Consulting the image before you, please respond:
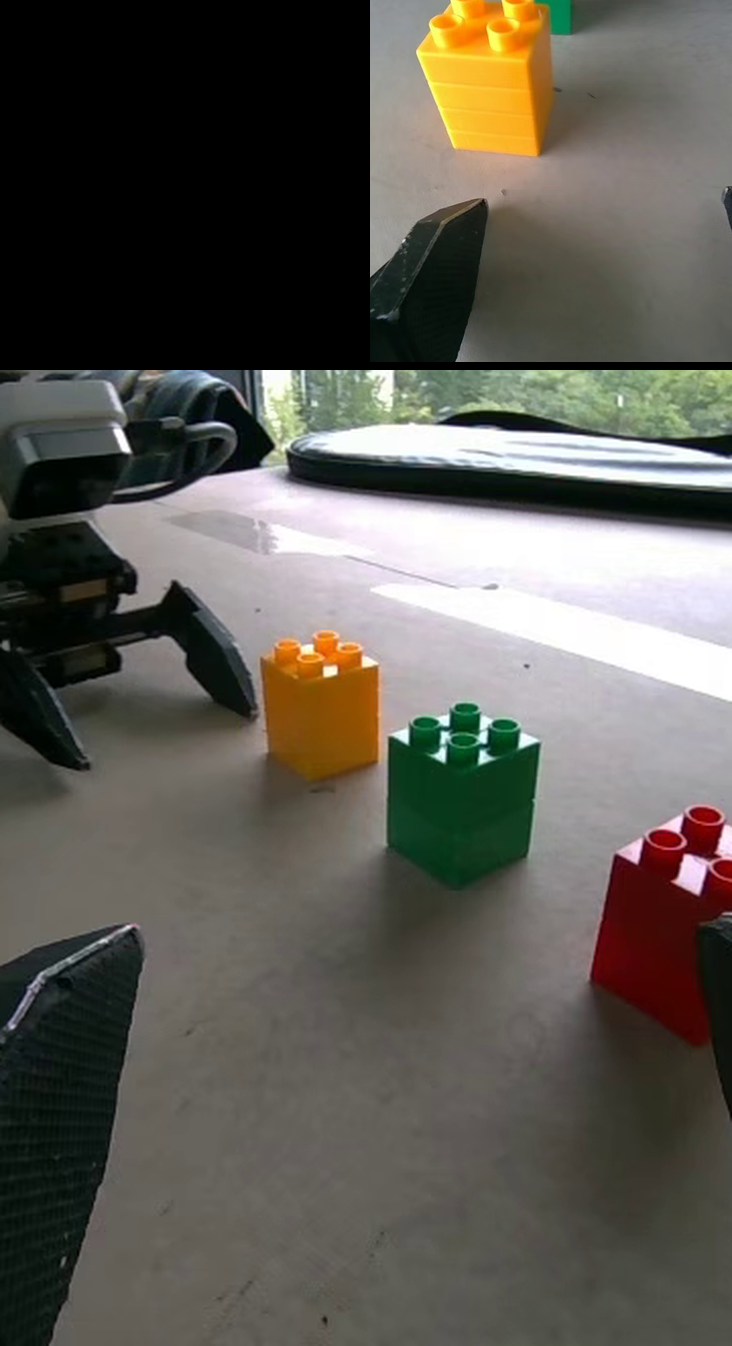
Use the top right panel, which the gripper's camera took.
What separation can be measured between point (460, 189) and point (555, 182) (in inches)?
1.23

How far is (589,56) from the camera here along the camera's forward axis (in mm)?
154

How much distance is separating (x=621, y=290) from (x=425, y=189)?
0.070 m

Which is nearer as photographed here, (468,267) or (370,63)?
(468,267)

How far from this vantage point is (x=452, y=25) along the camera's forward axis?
9.9cm

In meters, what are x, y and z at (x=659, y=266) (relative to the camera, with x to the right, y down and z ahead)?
(0.030, 0.024, 0.092)

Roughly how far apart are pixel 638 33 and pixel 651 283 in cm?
12.6

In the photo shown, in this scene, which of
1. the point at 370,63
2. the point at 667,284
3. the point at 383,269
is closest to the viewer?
the point at 383,269

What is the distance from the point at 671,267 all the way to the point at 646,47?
109 mm

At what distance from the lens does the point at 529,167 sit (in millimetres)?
117

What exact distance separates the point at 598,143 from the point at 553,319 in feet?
0.204

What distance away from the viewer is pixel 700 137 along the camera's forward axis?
0.120m

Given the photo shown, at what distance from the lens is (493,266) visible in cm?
9.6

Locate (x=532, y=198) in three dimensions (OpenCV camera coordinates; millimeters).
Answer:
(-6, 6, 110)

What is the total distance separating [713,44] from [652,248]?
11.5cm

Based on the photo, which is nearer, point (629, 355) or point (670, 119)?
point (629, 355)

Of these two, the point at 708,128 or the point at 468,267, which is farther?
the point at 708,128

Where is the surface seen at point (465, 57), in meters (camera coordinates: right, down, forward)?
(-0.023, -0.034, 0.097)

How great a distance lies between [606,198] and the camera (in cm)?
10.7

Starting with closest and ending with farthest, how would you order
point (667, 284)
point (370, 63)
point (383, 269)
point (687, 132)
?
point (383, 269) → point (667, 284) → point (687, 132) → point (370, 63)

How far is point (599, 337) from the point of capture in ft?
0.270

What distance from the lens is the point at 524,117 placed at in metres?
0.106

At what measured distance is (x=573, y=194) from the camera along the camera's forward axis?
0.110 meters
